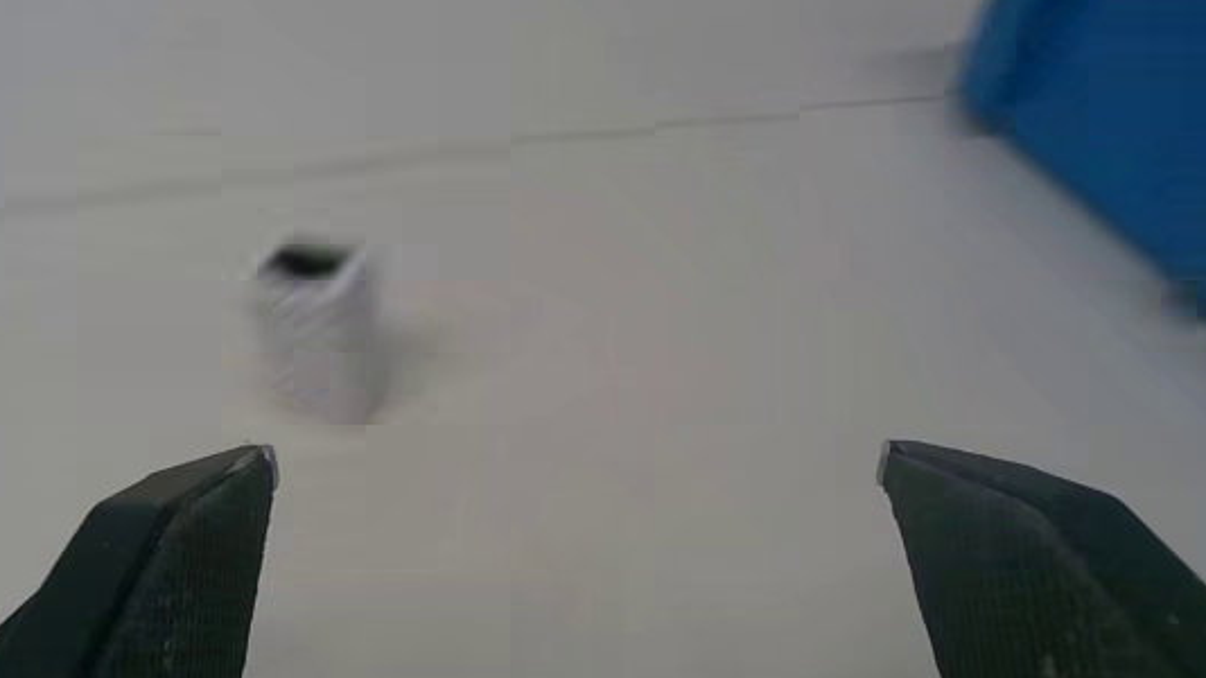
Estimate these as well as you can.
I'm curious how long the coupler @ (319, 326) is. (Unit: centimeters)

approx. 3.7 cm

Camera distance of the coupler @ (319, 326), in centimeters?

approx. 16.5 cm

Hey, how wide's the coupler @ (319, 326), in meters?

approx. 0.022 m

